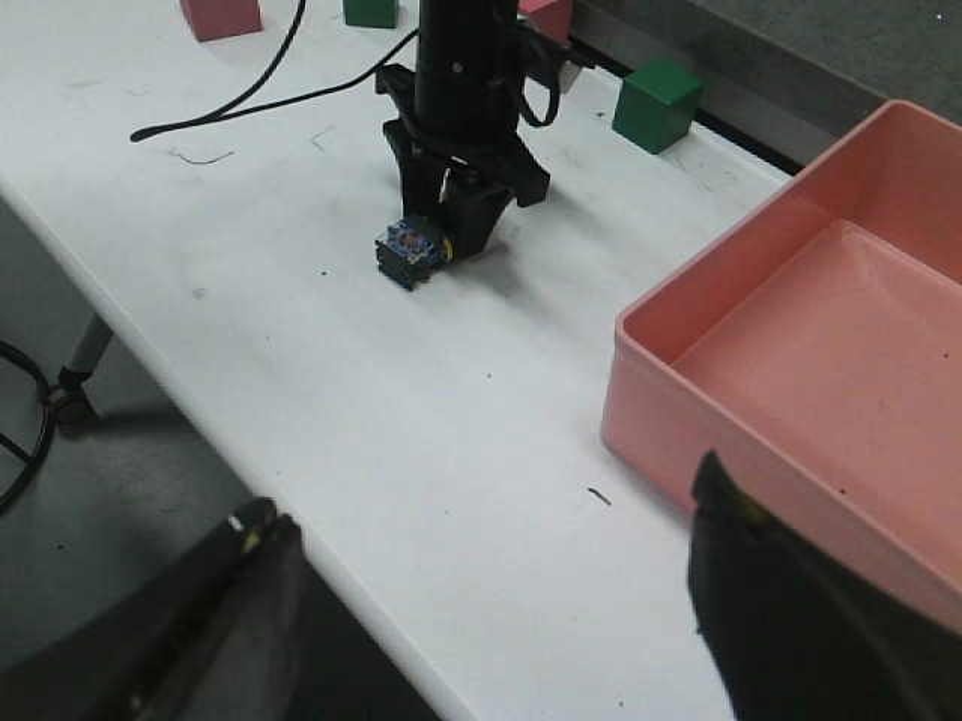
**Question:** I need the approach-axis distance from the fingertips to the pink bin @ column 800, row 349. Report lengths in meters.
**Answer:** 0.363 meters or so.

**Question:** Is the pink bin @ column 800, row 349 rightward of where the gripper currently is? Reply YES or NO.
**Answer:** YES

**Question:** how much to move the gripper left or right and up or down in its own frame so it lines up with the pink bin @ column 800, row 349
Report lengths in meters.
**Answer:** Move 0.208 meters to the right and 0.105 meters down.

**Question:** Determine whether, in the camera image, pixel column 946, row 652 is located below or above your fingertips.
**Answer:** In the camera image, pixel column 946, row 652 is below the fingertips.

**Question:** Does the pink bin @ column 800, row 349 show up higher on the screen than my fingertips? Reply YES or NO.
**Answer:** YES.

